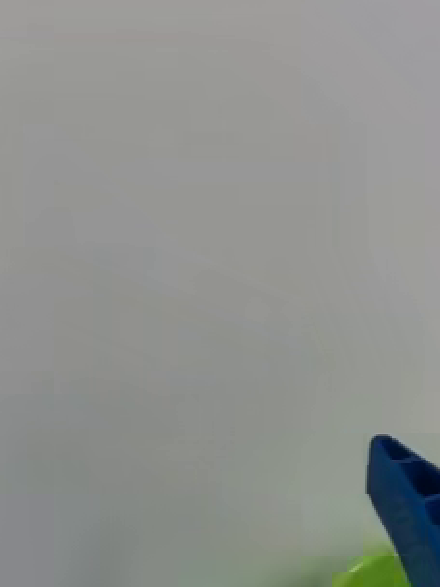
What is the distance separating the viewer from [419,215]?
0.935 feet

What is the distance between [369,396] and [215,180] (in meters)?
0.129

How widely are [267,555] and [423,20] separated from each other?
7.83 inches

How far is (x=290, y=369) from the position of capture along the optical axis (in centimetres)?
26.5

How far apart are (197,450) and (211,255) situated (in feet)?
0.219

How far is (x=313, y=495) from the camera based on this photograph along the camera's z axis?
0.989 feet

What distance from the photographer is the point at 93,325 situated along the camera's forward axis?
0.658 ft

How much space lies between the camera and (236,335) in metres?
0.240

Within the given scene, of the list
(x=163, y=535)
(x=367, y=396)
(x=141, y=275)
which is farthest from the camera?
(x=367, y=396)

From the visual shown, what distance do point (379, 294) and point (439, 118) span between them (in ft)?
0.216

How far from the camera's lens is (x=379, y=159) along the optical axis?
0.258m

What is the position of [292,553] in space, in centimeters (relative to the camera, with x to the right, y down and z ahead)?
(2.7, 10.0, 30.3)

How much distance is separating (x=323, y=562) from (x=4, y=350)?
0.615 ft

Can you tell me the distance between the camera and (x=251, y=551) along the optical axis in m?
0.286

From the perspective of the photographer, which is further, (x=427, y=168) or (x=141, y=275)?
(x=427, y=168)

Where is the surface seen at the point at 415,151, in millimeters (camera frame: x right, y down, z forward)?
(68, -50, 269)

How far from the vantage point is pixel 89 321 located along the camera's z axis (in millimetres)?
199

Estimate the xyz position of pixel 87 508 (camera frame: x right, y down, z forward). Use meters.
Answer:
(-0.039, 0.063, 0.222)

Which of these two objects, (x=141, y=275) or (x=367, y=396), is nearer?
(x=141, y=275)

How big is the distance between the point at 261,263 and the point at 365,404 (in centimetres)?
9.7

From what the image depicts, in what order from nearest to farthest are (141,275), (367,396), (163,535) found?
1. (141,275)
2. (163,535)
3. (367,396)

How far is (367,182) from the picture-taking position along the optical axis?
25.8 cm

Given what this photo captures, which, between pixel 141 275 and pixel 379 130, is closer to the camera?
pixel 141 275
